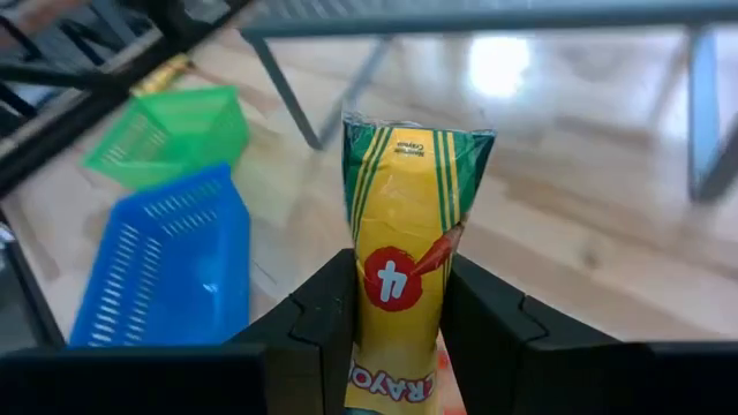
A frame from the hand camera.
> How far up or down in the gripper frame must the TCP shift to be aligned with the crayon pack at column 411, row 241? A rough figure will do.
0.02 metres up
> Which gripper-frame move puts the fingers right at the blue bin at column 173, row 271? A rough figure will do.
0.18 metres left, then 0.12 metres down, then 0.19 metres forward
